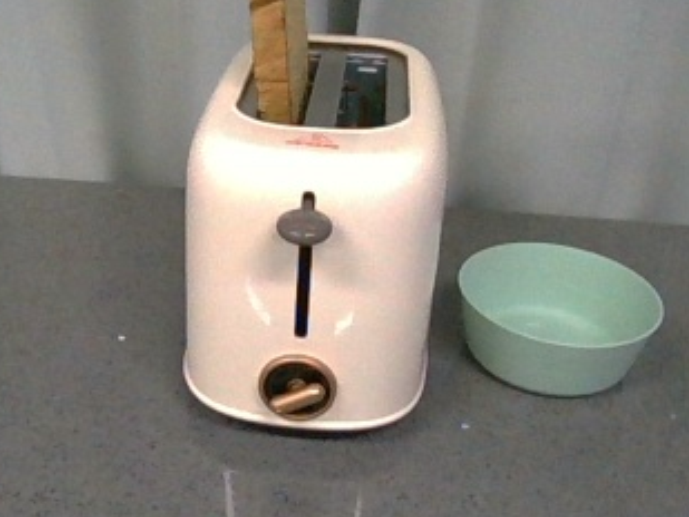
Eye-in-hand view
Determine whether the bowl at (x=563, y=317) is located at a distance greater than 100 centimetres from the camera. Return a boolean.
False
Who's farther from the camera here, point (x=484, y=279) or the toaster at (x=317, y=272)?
Point (x=484, y=279).
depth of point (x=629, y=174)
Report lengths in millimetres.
Roughly 749 millimetres.
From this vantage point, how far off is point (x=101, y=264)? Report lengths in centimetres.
Roughly 64.1 centimetres.
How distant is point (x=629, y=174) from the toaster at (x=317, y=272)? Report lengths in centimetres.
Roughly 41.6 centimetres.
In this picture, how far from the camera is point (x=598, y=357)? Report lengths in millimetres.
Roughly 505 millimetres.
